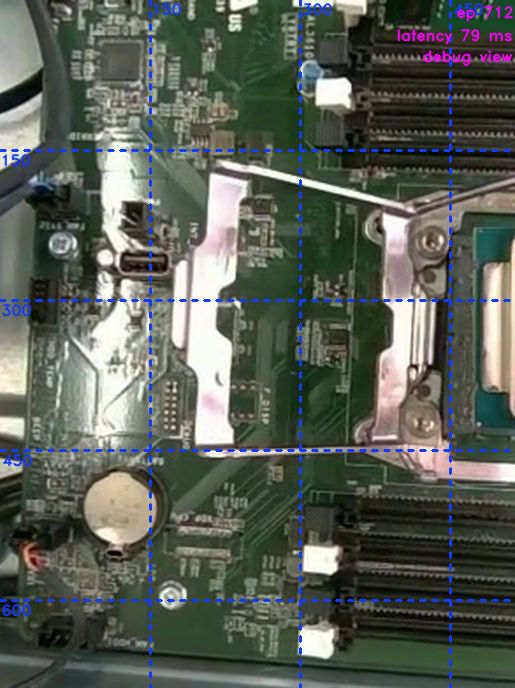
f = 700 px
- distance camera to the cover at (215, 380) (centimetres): 14.5
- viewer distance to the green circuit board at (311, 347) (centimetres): 18.7
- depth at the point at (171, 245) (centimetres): 19.3
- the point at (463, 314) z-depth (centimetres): 15.6
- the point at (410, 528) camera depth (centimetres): 18.0
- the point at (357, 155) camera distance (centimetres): 18.6
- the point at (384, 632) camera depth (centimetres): 17.8
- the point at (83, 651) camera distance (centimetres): 18.4
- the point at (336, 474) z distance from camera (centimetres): 18.5
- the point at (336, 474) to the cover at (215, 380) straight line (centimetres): 5.7
